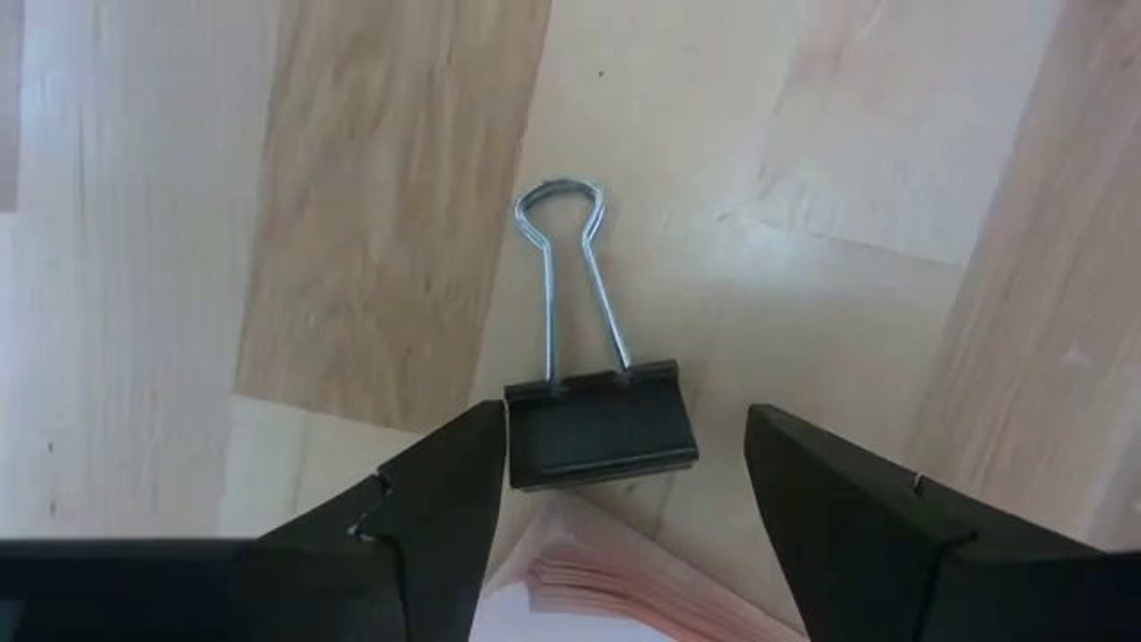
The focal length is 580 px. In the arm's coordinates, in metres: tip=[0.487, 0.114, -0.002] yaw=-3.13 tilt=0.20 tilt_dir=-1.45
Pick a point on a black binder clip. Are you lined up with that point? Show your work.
Black binder clip: pixel (599, 425)
Where the gripper would land: (628, 425)
Gap right in the picture ≈ -0.005 m
Gap up in the picture ≈ 0.000 m
Picture right, in the arm's axes = (cos(yaw), sin(yaw)) = (cos(-3.13), sin(-3.13)) = (-1.000, -0.012)
Picture up, in the arm's axes = (-sin(yaw), cos(yaw)) = (0.012, -1.000)
Move = gap right * picture right + gap up * picture up = -0.005 * (-1.000, -0.012) + 0.000 * (0.012, -1.000) = (0.005, 0.000) m
Target = tip + move = (0.487, 0.114) + (0.005, 0.000) = (0.492, 0.114) m
Length of the move = sqrt(0.005^2 + 0.000^2) = 0.005 m
Lined up (within 0.02 m)? 0.005 < 0.02, so yes
